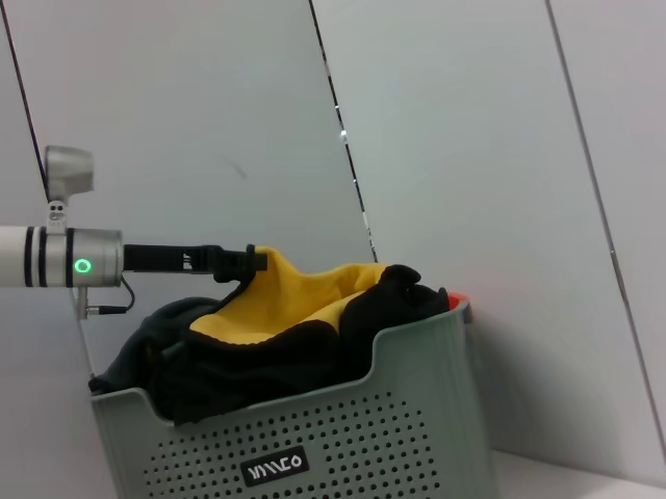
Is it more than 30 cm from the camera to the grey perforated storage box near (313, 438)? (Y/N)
Y
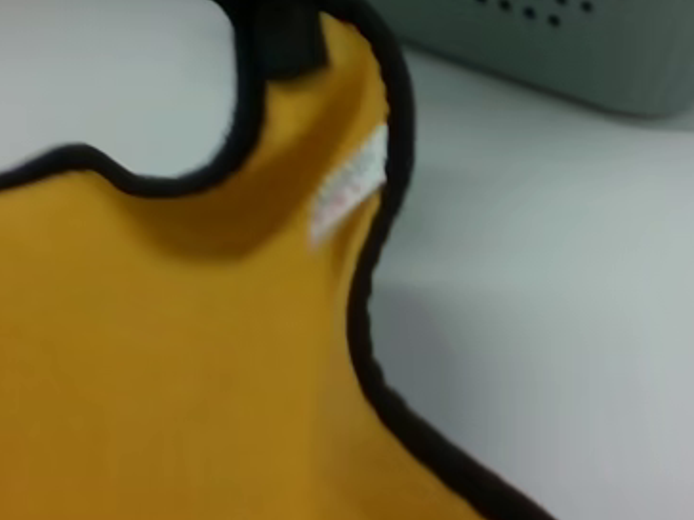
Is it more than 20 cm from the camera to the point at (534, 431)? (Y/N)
Y
